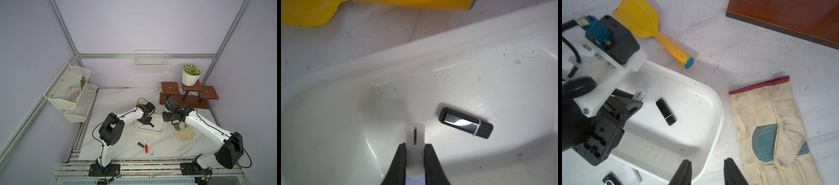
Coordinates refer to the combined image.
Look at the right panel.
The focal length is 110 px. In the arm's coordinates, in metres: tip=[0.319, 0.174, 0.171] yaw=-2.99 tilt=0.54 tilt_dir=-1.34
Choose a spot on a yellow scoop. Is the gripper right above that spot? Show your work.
Yellow scoop: pixel (644, 19)
Going straight down, the gripper lands at: (711, 131)
Gap right in the image: about -0.148 m
Gap up in the image: about 0.229 m
Image right, in the arm's axes = (cos(yaw), sin(yaw)) = (cos(-2.99), sin(-2.99)) = (-0.989, -0.151)
Image up, in the arm's axes = (-sin(yaw), cos(yaw)) = (0.151, -0.989)
Move = gap right * image right + gap up * image up = -0.148 * (-0.989, -0.151) + 0.229 * (0.151, -0.989) = (0.181, -0.204) m
Goal = tip + move = (0.319, 0.174) + (0.181, -0.204) = (0.500, -0.030) m
Distance to move = sqrt(0.181^2 + (-0.204)^2) = 0.273 m
Lined up (within 0.02 m)? 0.273 >= 0.02, so no
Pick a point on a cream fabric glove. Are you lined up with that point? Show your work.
Cream fabric glove: pixel (774, 124)
Going straight down, the gripper lands at: (711, 131)
Gap right in the image: about 0.132 m
Gap up in the image: about 0.016 m
Image right, in the arm's axes = (cos(yaw), sin(yaw)) = (cos(-2.99), sin(-2.99)) = (-0.989, -0.151)
Image up, in the arm's axes = (-sin(yaw), cos(yaw)) = (0.151, -0.989)
Move = gap right * image right + gap up * image up = 0.132 * (-0.989, -0.151) + 0.016 * (0.151, -0.989) = (-0.128, -0.036) m
Goal = tip + move = (0.319, 0.174) + (-0.128, -0.036) = (0.191, 0.138) m
Distance to move = sqrt((-0.128)^2 + (-0.036)^2) = 0.133 m
Lined up (within 0.02 m)? 0.133 >= 0.02, so no
